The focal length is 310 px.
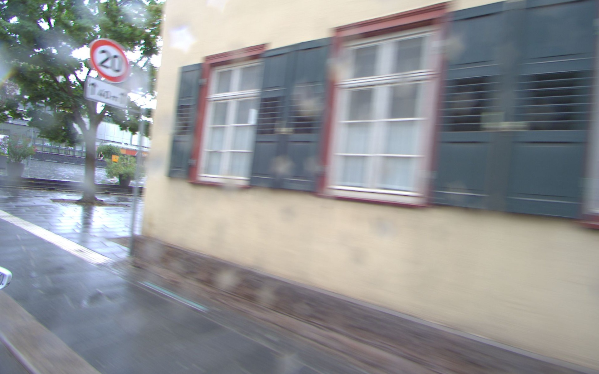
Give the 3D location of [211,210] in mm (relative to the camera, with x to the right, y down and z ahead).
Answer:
(-1123, 182, 3851)

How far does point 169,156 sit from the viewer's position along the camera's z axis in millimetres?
4327

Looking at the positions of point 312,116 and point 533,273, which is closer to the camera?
point 533,273

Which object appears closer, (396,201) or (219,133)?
(396,201)

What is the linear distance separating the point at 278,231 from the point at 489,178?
1.96 m

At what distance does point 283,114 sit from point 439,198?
1756 millimetres

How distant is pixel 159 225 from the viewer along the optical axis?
173 inches

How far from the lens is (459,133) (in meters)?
2.36

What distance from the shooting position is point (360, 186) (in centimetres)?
301

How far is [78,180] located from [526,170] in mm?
17905

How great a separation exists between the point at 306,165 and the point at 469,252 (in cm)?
159

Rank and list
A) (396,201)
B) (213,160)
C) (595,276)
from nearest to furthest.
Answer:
1. (595,276)
2. (396,201)
3. (213,160)

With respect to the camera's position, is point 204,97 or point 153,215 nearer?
point 204,97

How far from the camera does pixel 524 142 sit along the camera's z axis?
2120mm

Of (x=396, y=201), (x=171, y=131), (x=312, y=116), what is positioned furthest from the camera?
(x=171, y=131)

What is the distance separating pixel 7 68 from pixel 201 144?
389 inches

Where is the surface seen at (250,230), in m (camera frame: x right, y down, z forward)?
(-0.56, 0.38, 3.45)

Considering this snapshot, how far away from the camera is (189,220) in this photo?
4.03m

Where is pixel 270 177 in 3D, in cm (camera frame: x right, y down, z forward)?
(-33, -19, 333)

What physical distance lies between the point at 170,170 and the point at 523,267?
159 inches

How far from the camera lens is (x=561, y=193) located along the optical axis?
2027 millimetres

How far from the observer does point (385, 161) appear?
9.42 ft

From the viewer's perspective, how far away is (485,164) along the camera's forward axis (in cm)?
228
